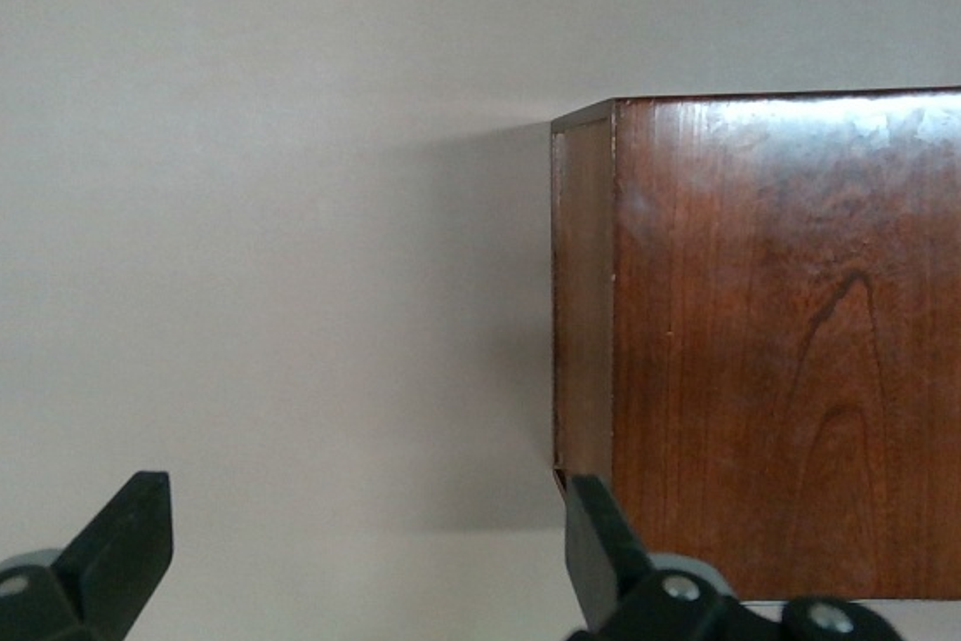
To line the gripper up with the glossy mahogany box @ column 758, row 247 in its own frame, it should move 0.231 metres right and 0.044 metres up.
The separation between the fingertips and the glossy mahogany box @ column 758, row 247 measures 0.356 metres.
